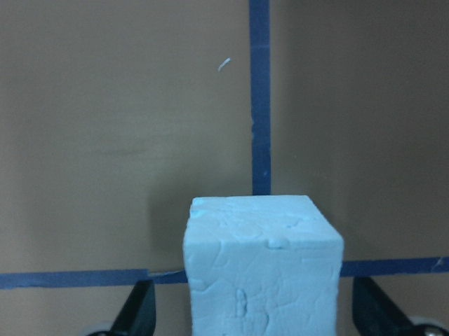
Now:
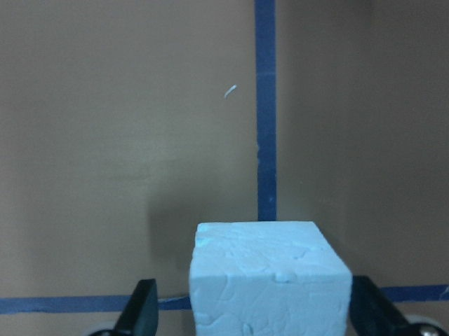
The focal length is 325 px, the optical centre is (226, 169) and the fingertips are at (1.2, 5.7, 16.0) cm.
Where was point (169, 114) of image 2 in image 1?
[163, 88]
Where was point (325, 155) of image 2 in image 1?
[319, 129]
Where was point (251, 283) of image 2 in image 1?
[244, 249]
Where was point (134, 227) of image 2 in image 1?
[130, 204]
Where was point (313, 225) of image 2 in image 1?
[307, 198]
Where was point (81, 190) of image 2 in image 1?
[75, 165]
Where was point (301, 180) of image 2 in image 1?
[295, 154]
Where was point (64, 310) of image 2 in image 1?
[62, 285]
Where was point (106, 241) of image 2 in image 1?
[102, 216]
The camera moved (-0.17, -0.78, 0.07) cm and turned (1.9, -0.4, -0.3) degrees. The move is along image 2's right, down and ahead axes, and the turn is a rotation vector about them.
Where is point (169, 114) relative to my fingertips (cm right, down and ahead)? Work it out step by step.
In image 1: (163, 88)
Lens distortion: small
Corrected for the turn = (163, 88) rotated by (-1.9, 0.4, 0.3) degrees = (166, 99)
Parallax in y = 99 − 114 = -15 px
Pixels from centre = 99 − 169 = -70 px
Depth = (focal length × move down − pixels from centre × move ahead) / parallax = (325 × (-0.78) − (-70) × 0.07) / (-15) = (-253.5 − (-4.9)) / (-15) = -248.6 / (-15) = 16.6 cm
Right of the camera = (x − centre x) × depth / focal length = (169 − 226) × 16.6 / 325 = -2.9 cm
Down from the camera = (y − centre y) × depth / focal length = (114 − 169) × 16.6 / 325 = -2.8 cm
From the fingertips = (right, down, depth) − fingertips = (-2.9, -2.8, 16.6) − (1.2, 5.7, 16.0) = (-4.1, -8.5, 0.6) cm
Between the fingers? no
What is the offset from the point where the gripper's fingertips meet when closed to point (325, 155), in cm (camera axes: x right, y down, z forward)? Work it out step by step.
In image 1: (319, 129)
Lens distortion: small
Corrected for the turn = (319, 129) rotated by (-1.9, 0.4, 0.3) degrees = (321, 140)
Parallax in y = 140 − 155 = -15 px
Pixels from centre = 140 − 169 = -29 px
Depth = (focal length × move down − pixels from centre × move ahead) / parallax = (325 × (-0.78) − (-29) × 0.07) / (-15) = (-253.5 − (-2.03)) / (-15) = -251.47 / (-15) = 16.8 cm
Right of the camera = (x − centre x) × depth / focal length = (325 − 226) × 16.8 / 325 = 5.1 cm
Down from the camera = (y − centre y) × depth / focal length = (155 − 169) × 16.8 / 325 = -0.7 cm
From the fingertips = (right, down, depth) − fingertips = (5.1, -0.7, 16.8) − (1.2, 5.7, 16.0) = (3.9, -6.4, 0.8) cm
Between the fingers? no
